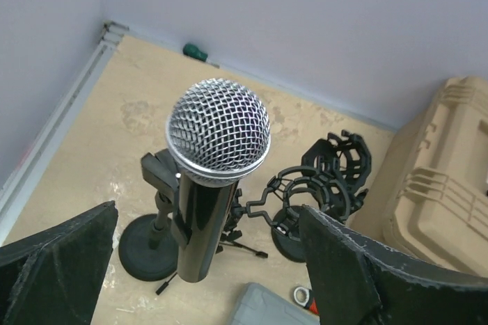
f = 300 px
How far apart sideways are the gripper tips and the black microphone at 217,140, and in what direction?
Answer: Right by 0.5 cm
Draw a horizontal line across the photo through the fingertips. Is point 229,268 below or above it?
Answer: Below
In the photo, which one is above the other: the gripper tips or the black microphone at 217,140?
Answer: The black microphone at 217,140
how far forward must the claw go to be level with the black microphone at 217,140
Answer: 1.2 cm
